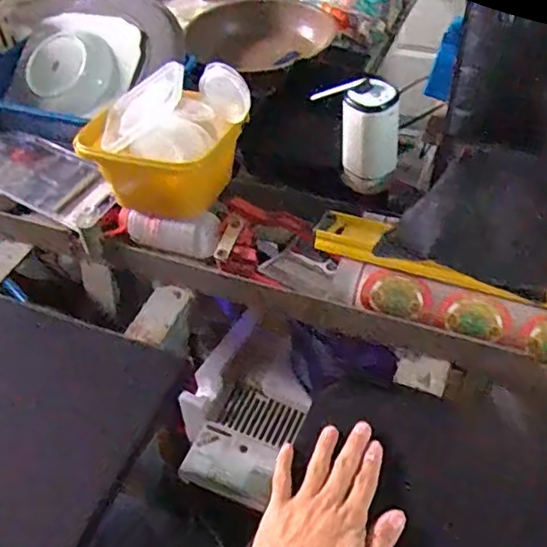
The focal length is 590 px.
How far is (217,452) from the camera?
3.512 feet

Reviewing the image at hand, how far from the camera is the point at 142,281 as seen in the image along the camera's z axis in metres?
0.82

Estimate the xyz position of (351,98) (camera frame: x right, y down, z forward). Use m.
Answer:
(0.094, -0.211, 0.714)

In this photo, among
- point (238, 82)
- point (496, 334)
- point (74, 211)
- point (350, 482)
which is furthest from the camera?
point (74, 211)

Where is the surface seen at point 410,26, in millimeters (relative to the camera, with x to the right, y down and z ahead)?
(514, -929, 2215)

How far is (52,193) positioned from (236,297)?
1.375ft

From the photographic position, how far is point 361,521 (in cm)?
48.9

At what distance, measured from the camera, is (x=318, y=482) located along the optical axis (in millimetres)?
525

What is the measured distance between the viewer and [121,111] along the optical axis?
775 millimetres

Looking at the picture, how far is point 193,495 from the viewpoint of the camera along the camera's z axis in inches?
40.49

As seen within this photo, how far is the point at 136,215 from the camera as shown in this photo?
2.603 ft

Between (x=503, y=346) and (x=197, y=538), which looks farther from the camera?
(x=197, y=538)

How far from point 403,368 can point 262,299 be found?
22.28 inches

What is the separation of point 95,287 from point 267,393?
45.5 centimetres

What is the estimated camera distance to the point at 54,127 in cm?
91.9

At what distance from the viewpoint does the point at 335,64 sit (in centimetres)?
108.2

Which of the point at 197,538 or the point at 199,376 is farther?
the point at 199,376

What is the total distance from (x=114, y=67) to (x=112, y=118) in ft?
0.80

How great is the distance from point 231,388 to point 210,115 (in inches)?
23.23

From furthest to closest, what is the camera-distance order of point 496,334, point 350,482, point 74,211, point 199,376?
1. point 199,376
2. point 74,211
3. point 496,334
4. point 350,482

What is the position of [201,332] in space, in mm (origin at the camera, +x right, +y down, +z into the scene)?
(-139, 113, 1147)

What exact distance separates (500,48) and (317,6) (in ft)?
1.65

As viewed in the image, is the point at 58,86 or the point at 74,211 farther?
the point at 58,86
